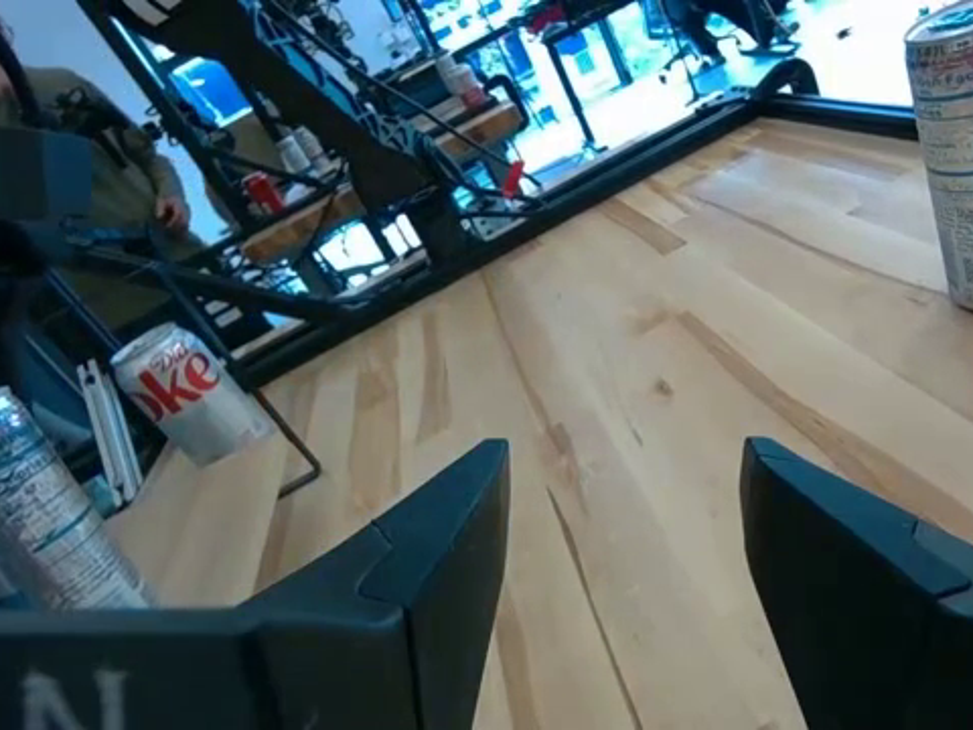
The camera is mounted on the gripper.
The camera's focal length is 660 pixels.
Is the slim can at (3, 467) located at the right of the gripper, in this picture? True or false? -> false
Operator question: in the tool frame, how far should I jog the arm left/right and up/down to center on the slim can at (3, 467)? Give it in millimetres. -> Move 242 mm left and 75 mm down.
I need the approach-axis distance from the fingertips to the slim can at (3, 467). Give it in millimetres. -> 135 mm in the pointing direction.
